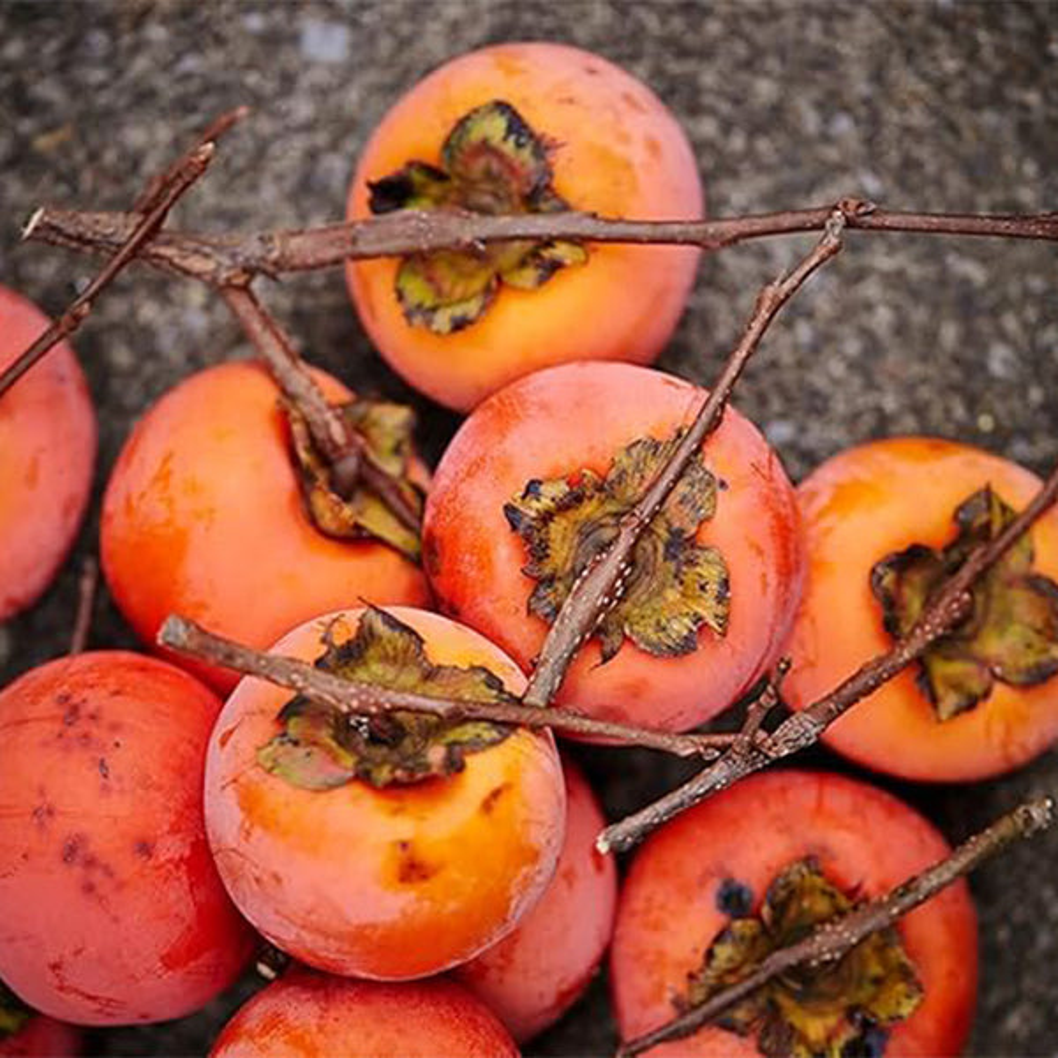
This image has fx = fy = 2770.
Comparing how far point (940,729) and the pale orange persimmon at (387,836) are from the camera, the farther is point (940,729).
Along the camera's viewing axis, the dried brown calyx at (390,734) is 517 millimeters out.
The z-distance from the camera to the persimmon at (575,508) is 552 millimeters.
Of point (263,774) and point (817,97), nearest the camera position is point (263,774).
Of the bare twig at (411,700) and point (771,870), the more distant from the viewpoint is point (771,870).
